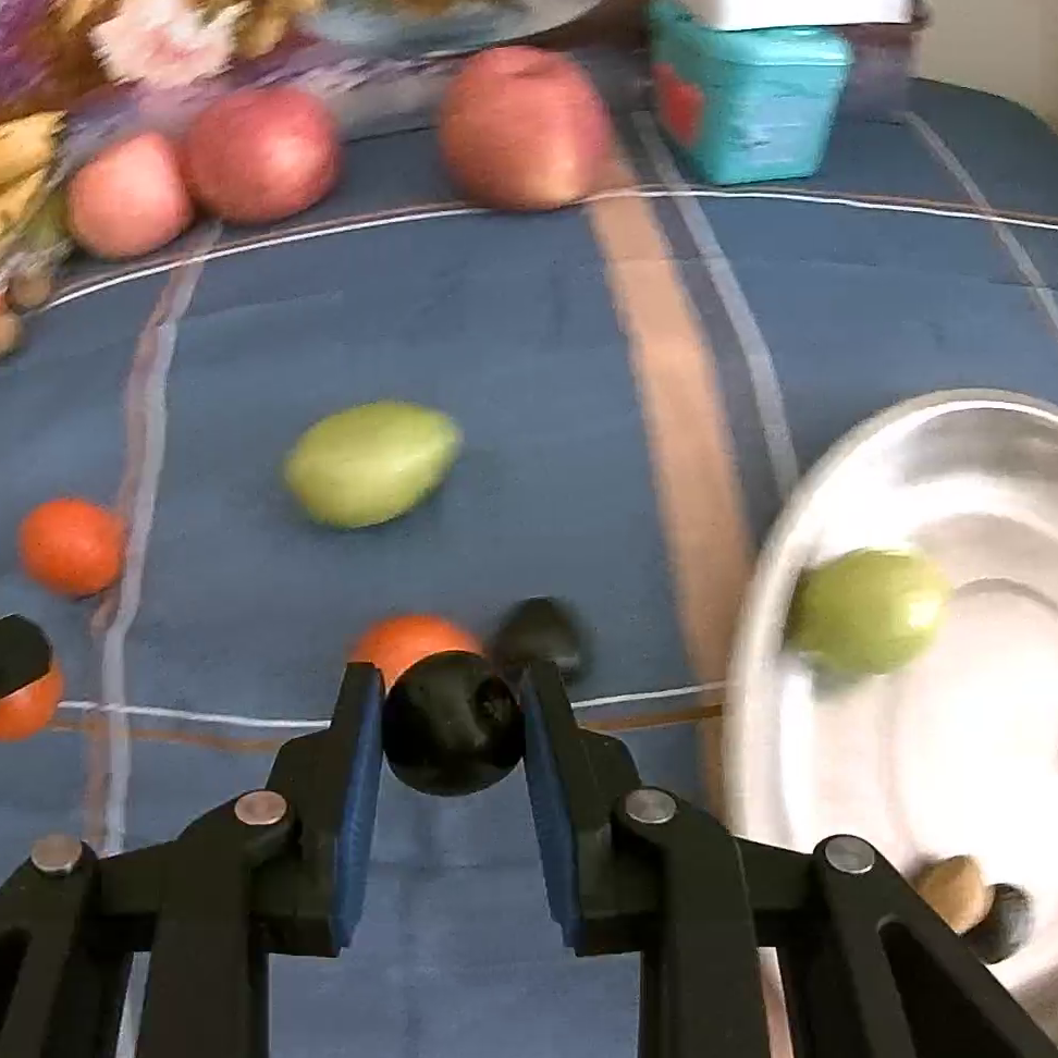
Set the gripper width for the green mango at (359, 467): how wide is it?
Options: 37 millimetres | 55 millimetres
37 millimetres
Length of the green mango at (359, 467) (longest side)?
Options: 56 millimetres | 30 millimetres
56 millimetres
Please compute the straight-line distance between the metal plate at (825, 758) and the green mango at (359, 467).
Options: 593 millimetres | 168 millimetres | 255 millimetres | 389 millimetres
168 millimetres
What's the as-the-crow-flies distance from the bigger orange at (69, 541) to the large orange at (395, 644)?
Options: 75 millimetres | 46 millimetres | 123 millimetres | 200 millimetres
123 millimetres
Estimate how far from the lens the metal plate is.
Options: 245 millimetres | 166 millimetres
166 millimetres
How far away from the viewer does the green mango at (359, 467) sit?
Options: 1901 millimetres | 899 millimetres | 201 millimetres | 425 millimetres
201 millimetres
